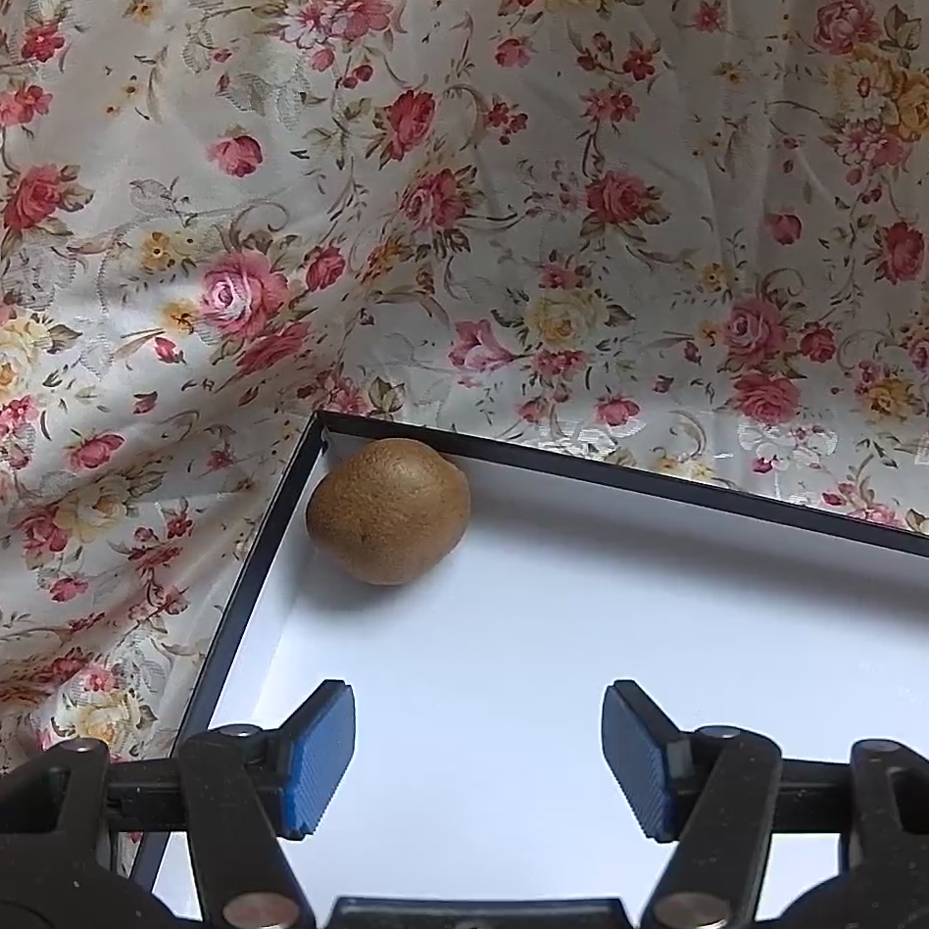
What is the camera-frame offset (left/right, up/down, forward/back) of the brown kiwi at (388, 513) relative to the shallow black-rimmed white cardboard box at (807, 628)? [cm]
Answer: left 15.0, up 4.2 and back 1.0
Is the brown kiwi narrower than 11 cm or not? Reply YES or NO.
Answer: YES.
